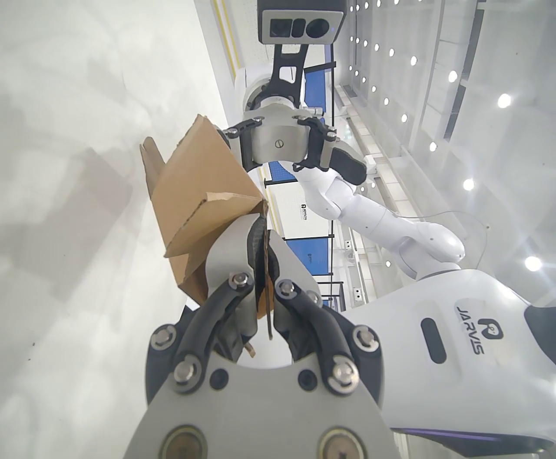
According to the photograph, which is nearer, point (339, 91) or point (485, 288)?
point (485, 288)

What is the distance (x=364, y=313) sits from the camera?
42.8 cm

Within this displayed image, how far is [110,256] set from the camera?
22.3cm

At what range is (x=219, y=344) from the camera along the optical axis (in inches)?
2.88

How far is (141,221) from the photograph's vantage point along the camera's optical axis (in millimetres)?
269

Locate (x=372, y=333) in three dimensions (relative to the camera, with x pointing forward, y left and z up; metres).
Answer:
(0.071, -0.037, -0.035)

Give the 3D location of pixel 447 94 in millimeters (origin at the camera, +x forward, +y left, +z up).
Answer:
(3716, -3517, 2698)

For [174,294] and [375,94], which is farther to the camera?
[375,94]

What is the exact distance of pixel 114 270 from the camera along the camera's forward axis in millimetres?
226

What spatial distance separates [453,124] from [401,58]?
2.18 meters

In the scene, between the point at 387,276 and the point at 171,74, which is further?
the point at 387,276

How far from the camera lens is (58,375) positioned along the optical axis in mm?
160

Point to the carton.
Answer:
(195, 191)

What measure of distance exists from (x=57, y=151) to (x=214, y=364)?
0.23 m

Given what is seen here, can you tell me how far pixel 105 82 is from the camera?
0.718 feet

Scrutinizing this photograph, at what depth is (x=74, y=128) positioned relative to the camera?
187 mm

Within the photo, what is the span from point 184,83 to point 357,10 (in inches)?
305.32

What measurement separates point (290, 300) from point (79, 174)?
0.774 feet
